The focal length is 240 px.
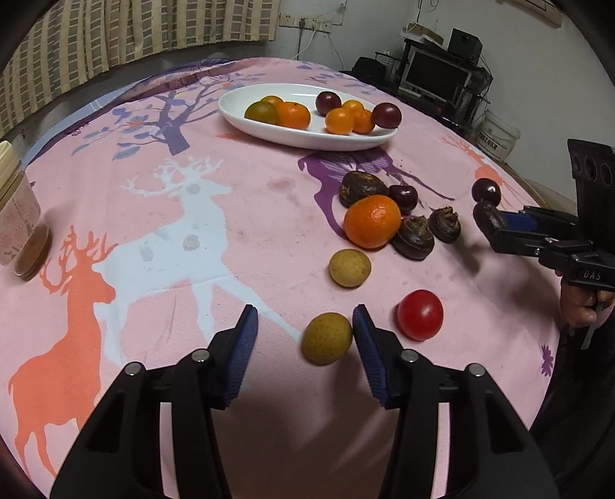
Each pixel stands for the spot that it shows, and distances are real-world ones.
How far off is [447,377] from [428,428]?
0.031 metres

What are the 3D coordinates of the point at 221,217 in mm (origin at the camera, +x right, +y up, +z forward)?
(-64, 28, 175)

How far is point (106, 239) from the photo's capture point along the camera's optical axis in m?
0.143

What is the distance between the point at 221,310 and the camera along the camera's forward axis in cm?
13.1

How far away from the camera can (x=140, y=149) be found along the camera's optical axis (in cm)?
22.6

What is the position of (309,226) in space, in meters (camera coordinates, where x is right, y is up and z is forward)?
(0.004, 0.021, 0.183)

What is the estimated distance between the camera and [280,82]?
1.540ft

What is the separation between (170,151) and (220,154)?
6.8 centimetres

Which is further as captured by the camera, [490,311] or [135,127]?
[135,127]

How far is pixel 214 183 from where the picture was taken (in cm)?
19.8

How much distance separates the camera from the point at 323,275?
6.13 inches

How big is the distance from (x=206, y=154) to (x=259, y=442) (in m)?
0.255

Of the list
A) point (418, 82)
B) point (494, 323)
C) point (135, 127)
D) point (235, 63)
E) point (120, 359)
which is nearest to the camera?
point (120, 359)

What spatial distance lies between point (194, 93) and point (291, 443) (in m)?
0.551

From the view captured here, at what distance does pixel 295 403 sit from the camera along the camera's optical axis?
0.104m

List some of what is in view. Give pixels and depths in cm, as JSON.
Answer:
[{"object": "yellow longan", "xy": [327, 338], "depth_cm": 11.0}]

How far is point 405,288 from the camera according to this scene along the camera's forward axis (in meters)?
0.157

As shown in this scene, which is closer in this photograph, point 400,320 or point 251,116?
point 400,320
